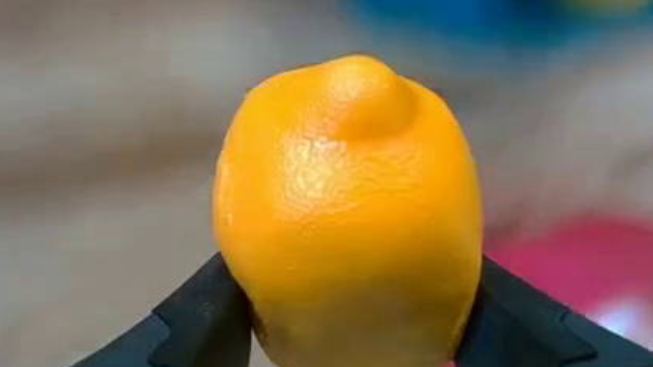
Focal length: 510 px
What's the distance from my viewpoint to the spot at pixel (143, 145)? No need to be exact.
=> 0.16 metres.
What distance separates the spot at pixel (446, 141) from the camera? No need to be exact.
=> 0.08 metres.
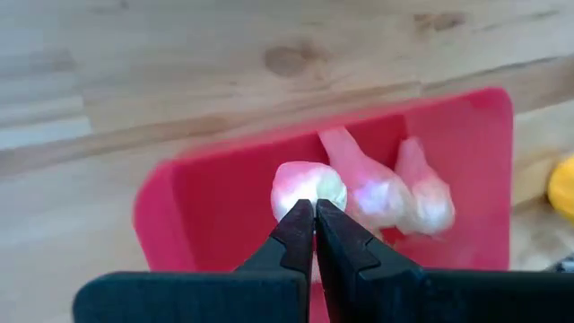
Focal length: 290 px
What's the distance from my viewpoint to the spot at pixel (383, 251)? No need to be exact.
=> 0.07 metres.
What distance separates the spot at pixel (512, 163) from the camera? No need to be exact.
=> 0.26 metres.
